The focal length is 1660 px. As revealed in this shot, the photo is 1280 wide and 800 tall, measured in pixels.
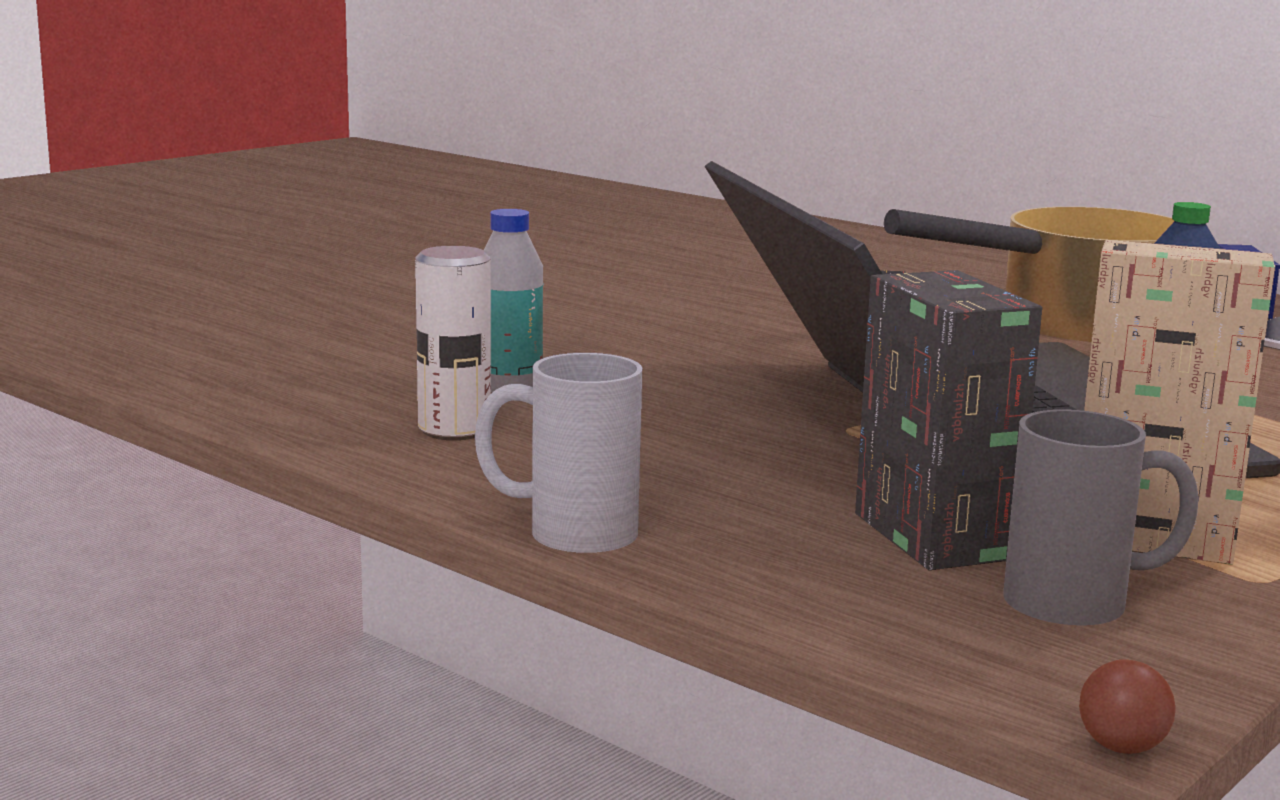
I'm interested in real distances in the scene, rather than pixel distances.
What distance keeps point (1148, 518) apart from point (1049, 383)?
1.083 ft

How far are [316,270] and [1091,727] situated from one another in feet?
3.688

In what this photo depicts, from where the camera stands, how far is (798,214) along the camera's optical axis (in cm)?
113.1

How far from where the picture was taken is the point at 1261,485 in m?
1.147

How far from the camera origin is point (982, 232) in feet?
4.836

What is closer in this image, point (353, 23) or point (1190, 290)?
point (1190, 290)

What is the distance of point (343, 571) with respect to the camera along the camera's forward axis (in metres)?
3.133

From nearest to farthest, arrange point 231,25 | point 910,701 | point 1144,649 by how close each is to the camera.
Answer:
point 910,701, point 1144,649, point 231,25

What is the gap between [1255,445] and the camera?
1.193 m

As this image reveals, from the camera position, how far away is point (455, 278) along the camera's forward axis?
115.9 centimetres

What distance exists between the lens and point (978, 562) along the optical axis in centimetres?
99.7

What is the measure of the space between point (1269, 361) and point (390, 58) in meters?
1.503

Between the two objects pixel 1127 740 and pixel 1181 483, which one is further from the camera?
pixel 1181 483

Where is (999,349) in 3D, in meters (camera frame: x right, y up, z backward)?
(0.208, 0.029, -0.959)

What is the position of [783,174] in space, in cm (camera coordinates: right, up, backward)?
(18.1, 28.5, -209.4)

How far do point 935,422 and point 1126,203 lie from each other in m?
0.939

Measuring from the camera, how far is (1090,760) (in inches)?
30.49
